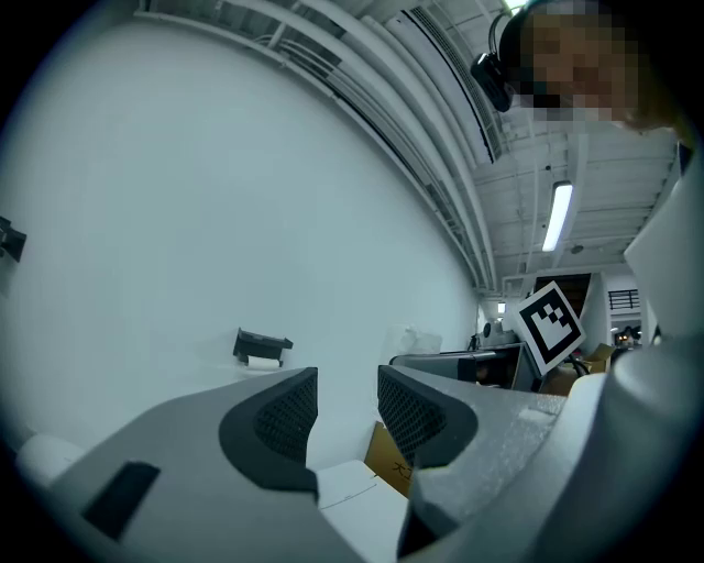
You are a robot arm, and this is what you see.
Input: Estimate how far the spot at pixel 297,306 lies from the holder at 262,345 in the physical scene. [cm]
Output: 21.1 centimeters
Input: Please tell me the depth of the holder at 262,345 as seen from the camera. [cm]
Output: 51.2 centimeters
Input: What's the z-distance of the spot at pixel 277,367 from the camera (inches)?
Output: 19.3 inches
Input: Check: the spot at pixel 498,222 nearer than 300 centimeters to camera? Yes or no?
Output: Yes
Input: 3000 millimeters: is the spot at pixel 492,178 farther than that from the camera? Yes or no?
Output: No
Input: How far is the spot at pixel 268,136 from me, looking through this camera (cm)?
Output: 59.3 centimeters
